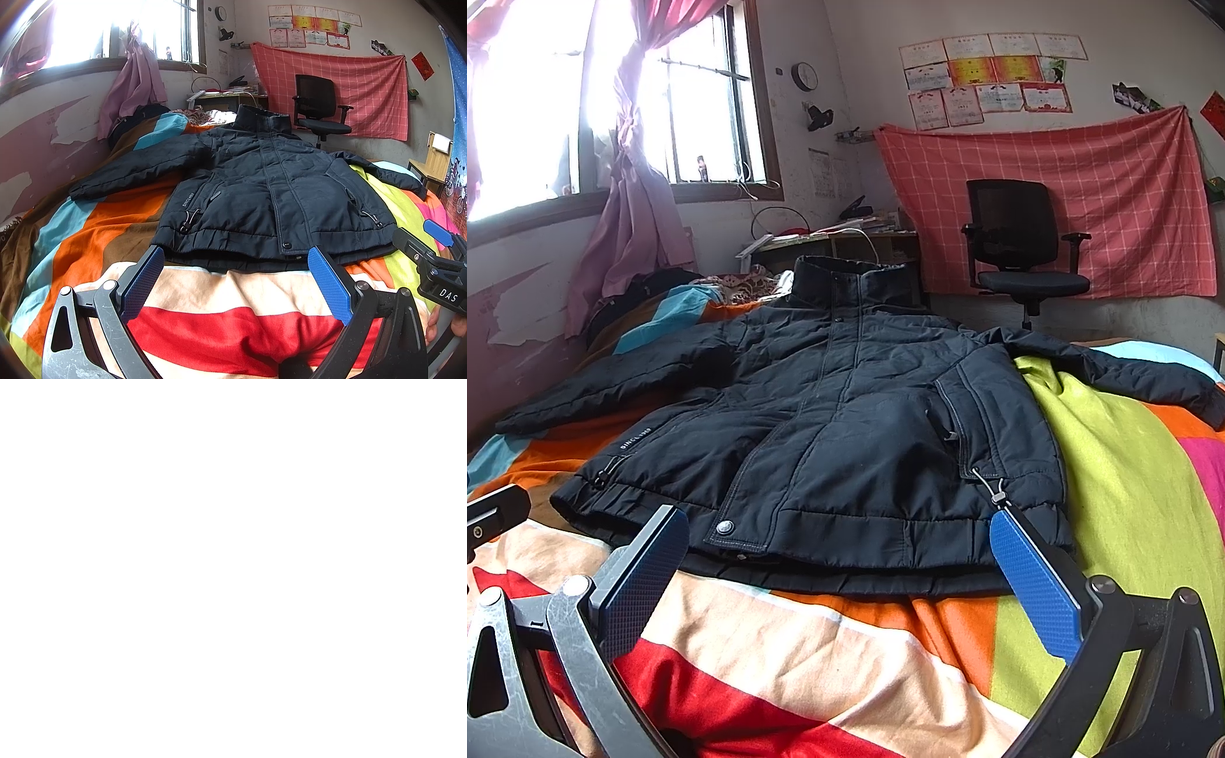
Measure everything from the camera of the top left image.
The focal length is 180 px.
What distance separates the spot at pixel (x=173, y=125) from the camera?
approximately 25.1 inches
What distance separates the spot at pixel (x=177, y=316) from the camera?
approximately 6.3 inches
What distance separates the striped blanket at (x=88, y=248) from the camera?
approximately 9.2 inches
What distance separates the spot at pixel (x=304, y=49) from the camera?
approximately 55.2 inches
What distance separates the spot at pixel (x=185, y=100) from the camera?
approximately 43.1 inches
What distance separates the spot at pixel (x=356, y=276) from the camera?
approximately 8.8 inches
